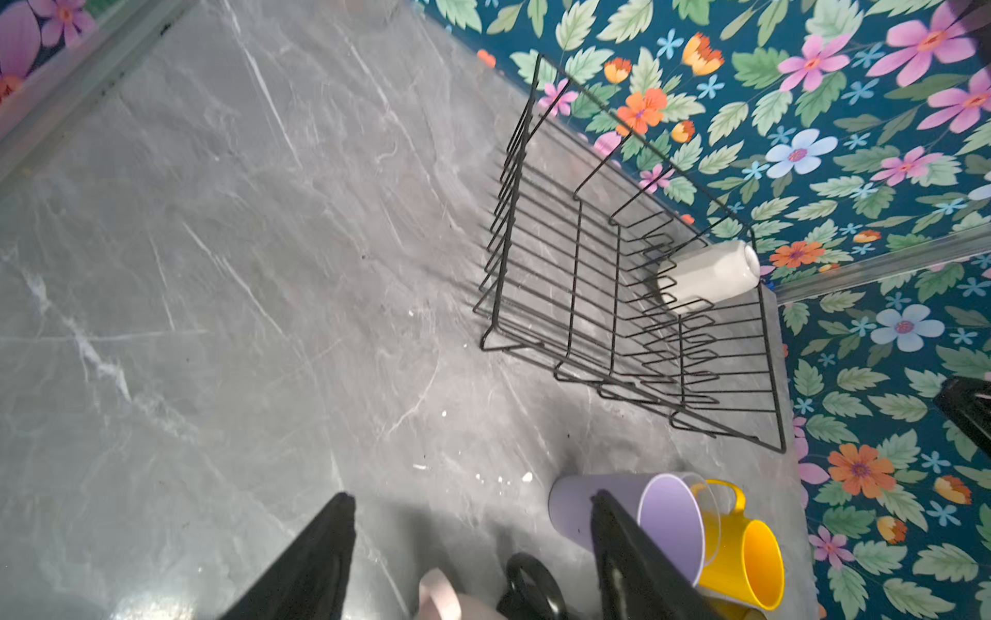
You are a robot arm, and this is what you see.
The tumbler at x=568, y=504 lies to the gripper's right.
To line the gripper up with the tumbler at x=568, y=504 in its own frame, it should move 10.0 cm right and 24.1 cm down.
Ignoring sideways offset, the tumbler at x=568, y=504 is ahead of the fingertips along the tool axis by 17.7 cm.
